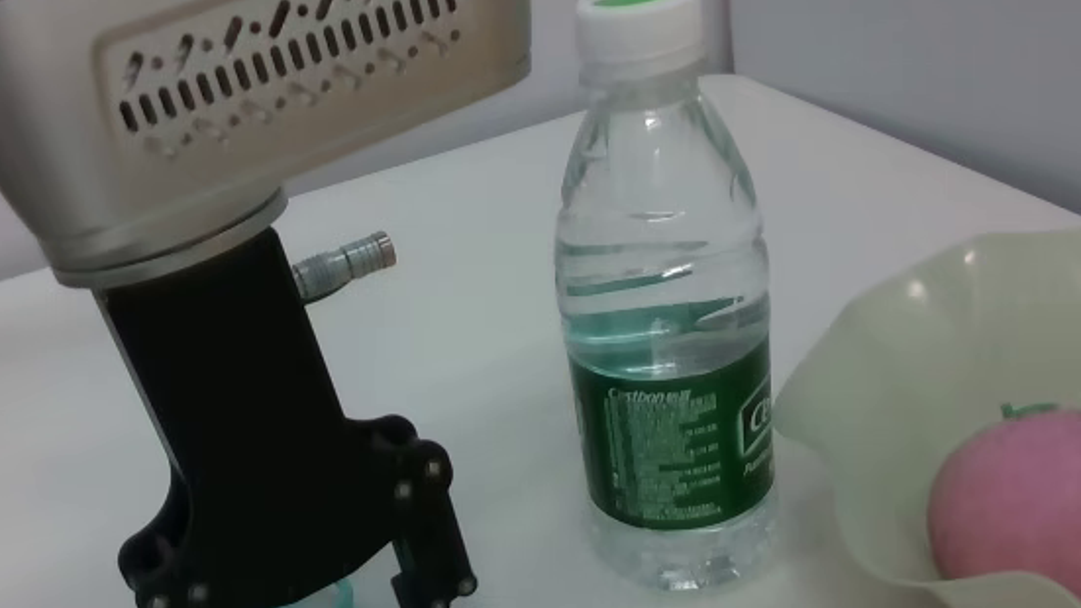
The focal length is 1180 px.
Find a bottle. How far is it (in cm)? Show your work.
Location: (669, 316)
Edge pixels: (555, 292), (767, 281)
Span in pixels = √((767 − 555)² + (292 − 281)²) = 212 px
Real span ≈ 5.8 cm
Distance = focal length × real span / span in pixels = 1180 × 5.8 / 212 = 32.3 cm
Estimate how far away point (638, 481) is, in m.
0.351
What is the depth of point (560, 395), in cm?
49.1
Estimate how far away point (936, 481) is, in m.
0.340
